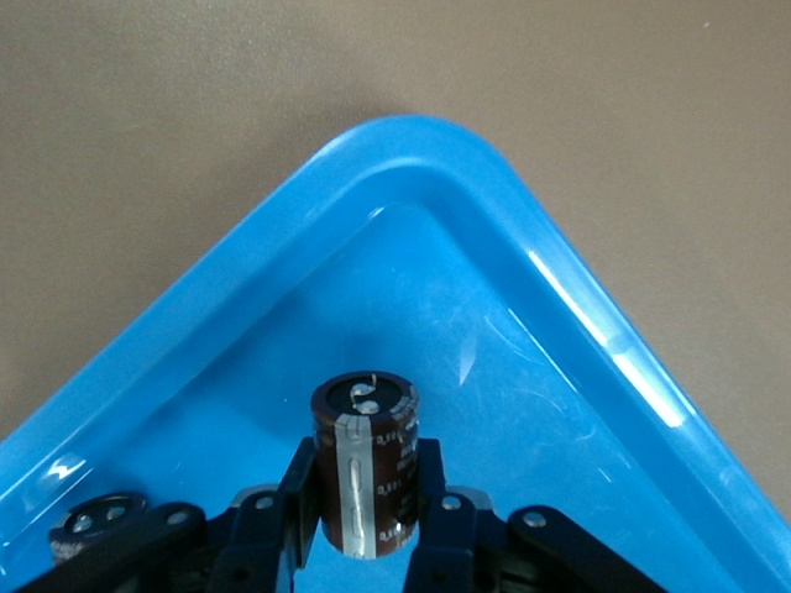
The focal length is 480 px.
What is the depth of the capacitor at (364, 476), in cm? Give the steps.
Physical span: about 5.1 cm
Edges: (364, 372), (364, 557)
Span in pixels = 557 - 372 = 185 px
Distance = focal length * physical span / span in pixels = 480 * 5.1 / 185 = 13.2 cm
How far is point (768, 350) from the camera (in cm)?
17.7
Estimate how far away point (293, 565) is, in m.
0.12
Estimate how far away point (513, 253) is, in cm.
13.8
